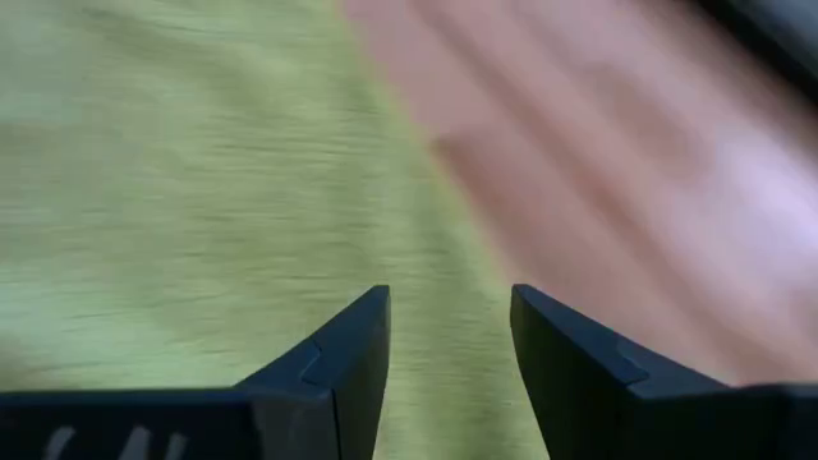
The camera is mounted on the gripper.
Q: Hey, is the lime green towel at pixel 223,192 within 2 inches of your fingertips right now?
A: No
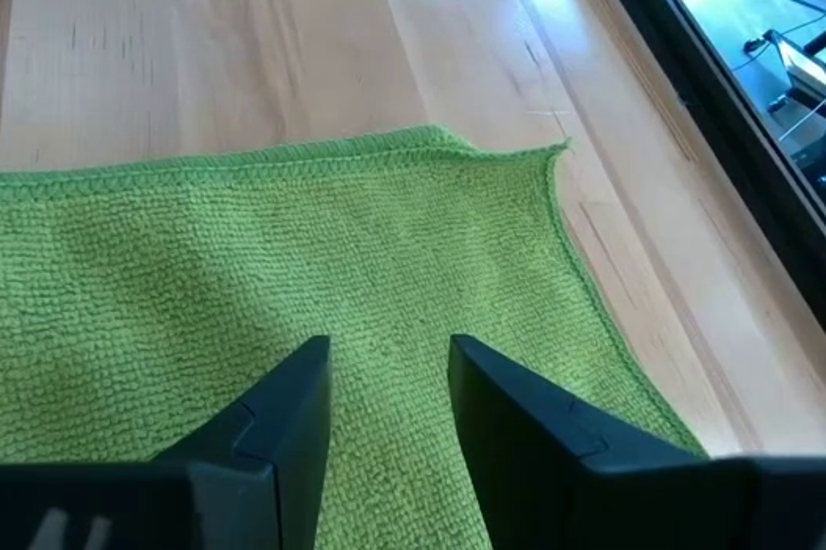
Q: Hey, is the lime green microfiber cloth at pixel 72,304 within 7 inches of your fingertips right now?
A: Yes
